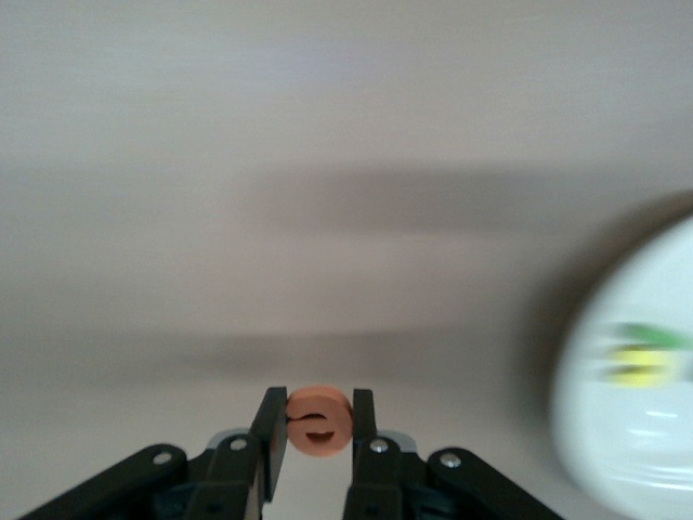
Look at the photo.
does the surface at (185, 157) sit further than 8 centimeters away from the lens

Yes.

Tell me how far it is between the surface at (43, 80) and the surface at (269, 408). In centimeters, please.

It's about 17.3 centimeters.

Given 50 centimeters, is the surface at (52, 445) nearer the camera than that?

Yes.

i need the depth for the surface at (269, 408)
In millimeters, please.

141 millimeters.

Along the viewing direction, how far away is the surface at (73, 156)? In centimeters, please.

19.2 centimeters or so.

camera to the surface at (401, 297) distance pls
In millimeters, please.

Somewhere near 220 millimeters.

